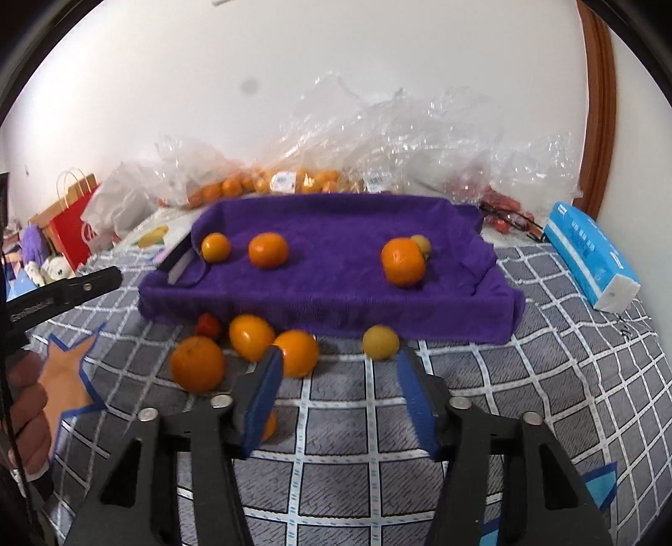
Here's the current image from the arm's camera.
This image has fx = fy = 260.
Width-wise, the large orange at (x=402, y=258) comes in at 3.6 cm.
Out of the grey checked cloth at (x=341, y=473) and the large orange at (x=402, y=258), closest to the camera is the grey checked cloth.
